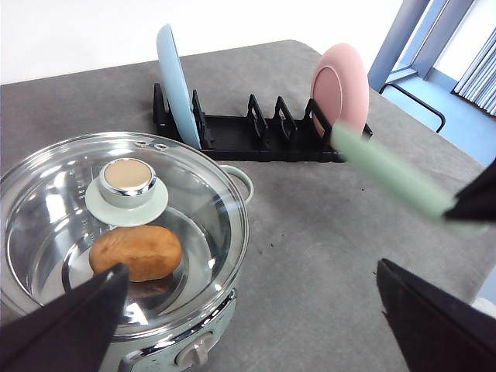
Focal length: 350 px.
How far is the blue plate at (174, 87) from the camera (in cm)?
51.7
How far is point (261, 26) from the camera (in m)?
1.03
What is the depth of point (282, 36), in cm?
112.4
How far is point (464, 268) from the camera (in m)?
0.61
